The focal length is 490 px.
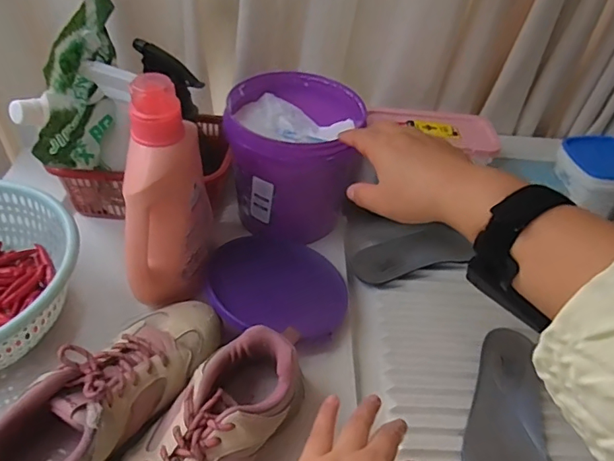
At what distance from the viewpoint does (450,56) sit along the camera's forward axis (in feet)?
2.247

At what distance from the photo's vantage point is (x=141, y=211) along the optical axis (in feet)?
1.469

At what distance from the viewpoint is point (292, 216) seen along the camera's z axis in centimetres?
60.5

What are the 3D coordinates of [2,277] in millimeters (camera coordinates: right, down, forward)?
(-323, 50, 522)

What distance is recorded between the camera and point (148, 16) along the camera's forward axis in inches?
26.07

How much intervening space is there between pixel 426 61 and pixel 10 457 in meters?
0.652

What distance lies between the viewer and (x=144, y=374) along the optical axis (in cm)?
41.5

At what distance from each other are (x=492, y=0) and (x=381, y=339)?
45.4 centimetres

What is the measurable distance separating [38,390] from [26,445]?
42 mm

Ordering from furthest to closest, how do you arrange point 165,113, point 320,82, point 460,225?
point 320,82 > point 165,113 > point 460,225

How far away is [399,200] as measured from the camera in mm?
366

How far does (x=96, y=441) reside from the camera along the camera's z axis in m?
0.365

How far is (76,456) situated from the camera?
14.11 inches

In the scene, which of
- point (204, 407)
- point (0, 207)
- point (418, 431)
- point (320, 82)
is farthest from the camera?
point (320, 82)

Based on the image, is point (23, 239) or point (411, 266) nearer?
point (23, 239)

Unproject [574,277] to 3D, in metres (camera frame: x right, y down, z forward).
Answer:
(0.152, 0.027, 0.281)

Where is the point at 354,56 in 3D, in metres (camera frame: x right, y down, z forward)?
(0.068, -0.251, 0.711)

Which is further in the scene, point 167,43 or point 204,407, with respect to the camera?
point 167,43

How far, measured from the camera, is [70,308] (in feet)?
1.707

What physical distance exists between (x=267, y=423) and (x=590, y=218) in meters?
0.277

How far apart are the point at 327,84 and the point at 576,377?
473 mm

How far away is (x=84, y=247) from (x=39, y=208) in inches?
4.14
